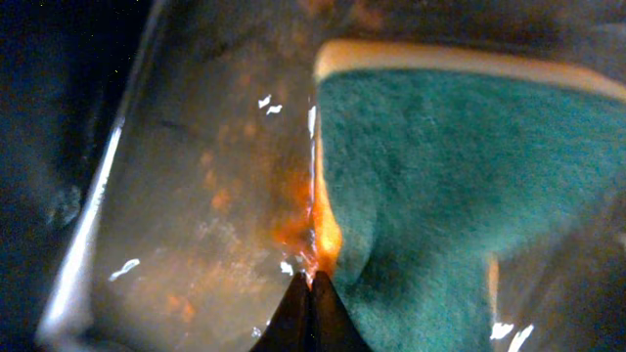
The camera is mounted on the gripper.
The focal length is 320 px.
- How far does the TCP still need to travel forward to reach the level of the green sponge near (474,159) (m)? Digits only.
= 0.020
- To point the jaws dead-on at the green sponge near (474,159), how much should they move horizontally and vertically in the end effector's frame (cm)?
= right by 5.0, up by 3.4
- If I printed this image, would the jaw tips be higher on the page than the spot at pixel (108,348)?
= yes
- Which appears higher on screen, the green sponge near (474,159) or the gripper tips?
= the green sponge near (474,159)
